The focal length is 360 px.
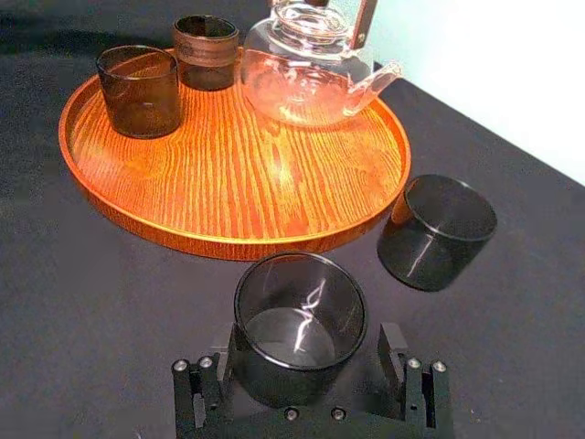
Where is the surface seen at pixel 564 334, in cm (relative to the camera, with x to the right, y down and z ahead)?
(19.1, 7.7, 25.3)

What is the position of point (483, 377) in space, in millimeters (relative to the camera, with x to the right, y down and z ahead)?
(117, 95, 222)

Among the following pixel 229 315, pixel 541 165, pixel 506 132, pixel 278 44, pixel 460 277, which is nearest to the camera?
pixel 229 315

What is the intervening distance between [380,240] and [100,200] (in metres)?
0.208

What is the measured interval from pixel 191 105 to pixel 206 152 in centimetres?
8.6

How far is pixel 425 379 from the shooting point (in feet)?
0.491

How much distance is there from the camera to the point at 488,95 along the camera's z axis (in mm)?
449

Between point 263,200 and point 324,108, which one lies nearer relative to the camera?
point 263,200

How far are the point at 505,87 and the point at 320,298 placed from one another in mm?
382

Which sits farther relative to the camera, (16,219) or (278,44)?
(278,44)

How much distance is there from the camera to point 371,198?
32.0 cm

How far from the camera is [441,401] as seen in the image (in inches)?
5.53

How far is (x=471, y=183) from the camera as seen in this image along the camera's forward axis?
1.197ft

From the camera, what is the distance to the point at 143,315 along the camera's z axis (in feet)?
0.715

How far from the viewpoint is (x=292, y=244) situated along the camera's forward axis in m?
0.253

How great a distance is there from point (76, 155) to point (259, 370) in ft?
0.812

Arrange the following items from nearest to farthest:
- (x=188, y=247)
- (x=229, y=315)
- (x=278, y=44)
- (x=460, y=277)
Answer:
1. (x=229, y=315)
2. (x=188, y=247)
3. (x=460, y=277)
4. (x=278, y=44)

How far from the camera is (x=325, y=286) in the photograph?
21.1cm

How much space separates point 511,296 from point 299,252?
0.178m

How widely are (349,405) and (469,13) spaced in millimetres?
463

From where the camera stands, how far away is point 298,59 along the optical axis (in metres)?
0.341

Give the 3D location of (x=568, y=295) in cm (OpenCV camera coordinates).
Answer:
(21.3, 5.5, 27.8)

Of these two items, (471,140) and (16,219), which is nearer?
(16,219)
